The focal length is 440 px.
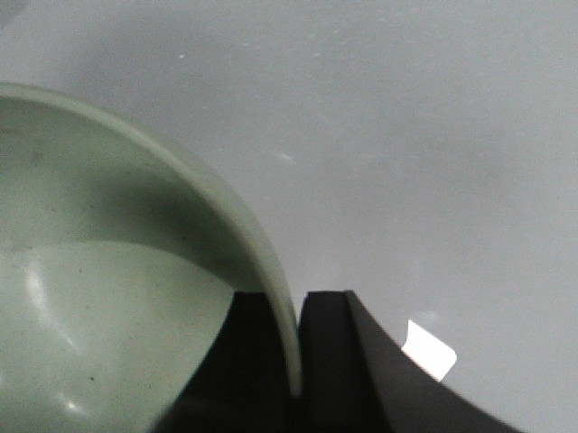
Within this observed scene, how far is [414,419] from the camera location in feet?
0.219

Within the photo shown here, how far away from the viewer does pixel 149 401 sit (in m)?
0.150

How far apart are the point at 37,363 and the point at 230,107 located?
120 millimetres

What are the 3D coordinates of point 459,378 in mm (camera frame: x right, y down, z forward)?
(73, 72, 188)

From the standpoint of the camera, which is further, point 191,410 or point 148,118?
point 148,118

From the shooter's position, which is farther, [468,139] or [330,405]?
[468,139]

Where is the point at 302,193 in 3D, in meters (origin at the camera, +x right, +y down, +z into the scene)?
(0.007, -0.005, 0.193)

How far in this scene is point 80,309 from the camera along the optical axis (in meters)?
0.151

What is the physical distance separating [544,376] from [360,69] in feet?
0.482

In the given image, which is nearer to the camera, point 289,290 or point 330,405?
point 330,405

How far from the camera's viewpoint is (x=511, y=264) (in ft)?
0.599

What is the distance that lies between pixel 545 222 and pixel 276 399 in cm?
15.1

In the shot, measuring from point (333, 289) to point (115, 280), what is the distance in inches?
3.55

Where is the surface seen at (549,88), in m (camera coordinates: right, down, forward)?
(0.104, -0.046, 0.177)

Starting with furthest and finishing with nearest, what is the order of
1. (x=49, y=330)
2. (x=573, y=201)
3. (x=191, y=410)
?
1. (x=573, y=201)
2. (x=49, y=330)
3. (x=191, y=410)

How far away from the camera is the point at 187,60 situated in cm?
19.4

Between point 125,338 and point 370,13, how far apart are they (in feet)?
0.515

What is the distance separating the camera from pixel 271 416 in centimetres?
7.1

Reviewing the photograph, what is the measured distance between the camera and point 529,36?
0.177m

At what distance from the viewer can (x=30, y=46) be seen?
20.5 cm

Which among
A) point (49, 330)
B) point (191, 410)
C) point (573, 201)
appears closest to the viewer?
point (191, 410)

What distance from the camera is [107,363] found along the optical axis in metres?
0.151

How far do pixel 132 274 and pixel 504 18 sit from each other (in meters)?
0.172
